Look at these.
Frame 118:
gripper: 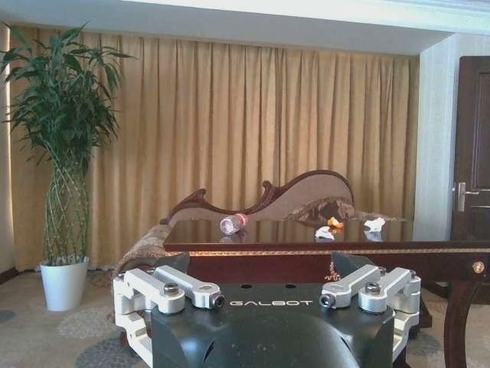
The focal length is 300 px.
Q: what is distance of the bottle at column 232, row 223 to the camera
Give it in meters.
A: Roughly 1.10 meters.
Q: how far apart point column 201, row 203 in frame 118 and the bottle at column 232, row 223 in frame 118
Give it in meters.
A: I get 1.50 meters.
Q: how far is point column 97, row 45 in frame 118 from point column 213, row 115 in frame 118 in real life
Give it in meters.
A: Roughly 1.28 meters.
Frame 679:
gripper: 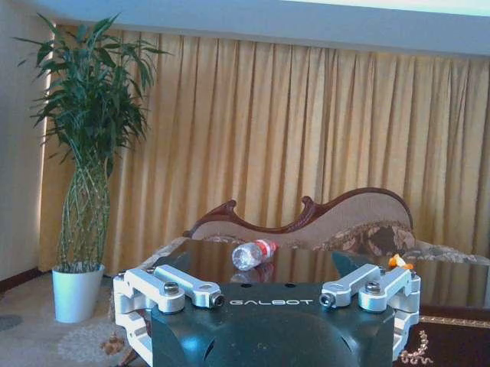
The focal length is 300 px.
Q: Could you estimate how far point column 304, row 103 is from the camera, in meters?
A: Maybe 2.79 meters.
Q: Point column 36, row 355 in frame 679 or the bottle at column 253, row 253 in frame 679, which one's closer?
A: The bottle at column 253, row 253 in frame 679, by the look of it.
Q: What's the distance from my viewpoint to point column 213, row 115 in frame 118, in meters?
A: Point column 213, row 115 in frame 118 sits about 3.10 meters away.
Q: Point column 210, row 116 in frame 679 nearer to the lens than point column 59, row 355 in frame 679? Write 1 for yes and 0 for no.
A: 0
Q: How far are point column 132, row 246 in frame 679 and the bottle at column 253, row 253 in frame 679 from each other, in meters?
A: Roughly 2.32 meters.
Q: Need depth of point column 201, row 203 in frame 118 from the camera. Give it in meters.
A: Depth: 2.57 meters.
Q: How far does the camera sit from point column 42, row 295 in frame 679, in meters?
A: It's roughly 2.40 meters from the lens.
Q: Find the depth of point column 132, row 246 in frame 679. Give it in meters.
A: Somewhere near 2.79 meters.
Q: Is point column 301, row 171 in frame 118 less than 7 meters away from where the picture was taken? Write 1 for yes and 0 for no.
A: 1
